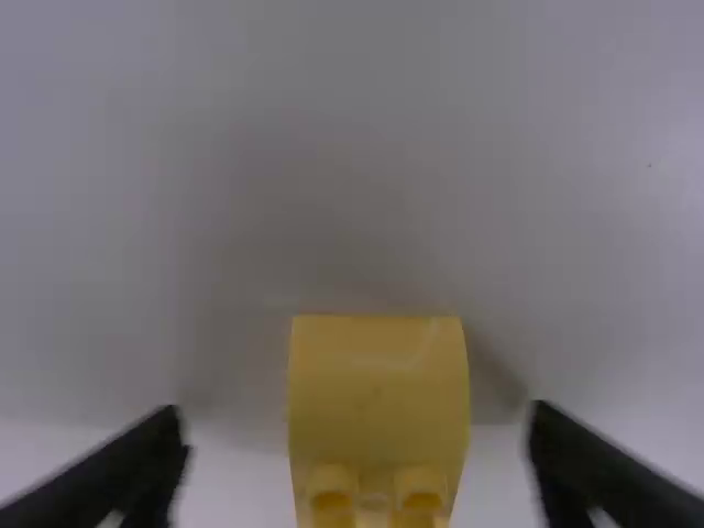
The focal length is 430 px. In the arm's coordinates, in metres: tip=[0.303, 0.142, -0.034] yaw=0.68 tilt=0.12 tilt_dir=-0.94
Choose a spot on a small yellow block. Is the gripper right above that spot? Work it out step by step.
Small yellow block: pixel (380, 389)
Where the gripper would land: (356, 427)
Gap right in the picture ≈ 0.003 m
Gap up in the picture ≈ 0.022 m
Picture right, in the arm's axes = (cos(yaw), sin(yaw)) = (cos(0.68), sin(0.68)) = (0.778, 0.629)
Picture up, in the arm's axes = (-sin(yaw), cos(yaw)) = (-0.629, 0.778)
Move = gap right * picture right + gap up * picture up = 0.003 * (0.778, 0.629) + 0.022 * (-0.629, 0.778) = (-0.012, 0.019) m
Goal = tip + move = (0.303, 0.142) + (-0.012, 0.019) = (0.291, 0.161) m
Distance to move = sqrt((-0.012)^2 + 0.019^2) = 0.022 m
Lined up (within 0.02 m)? 0.022 >= 0.02, so no
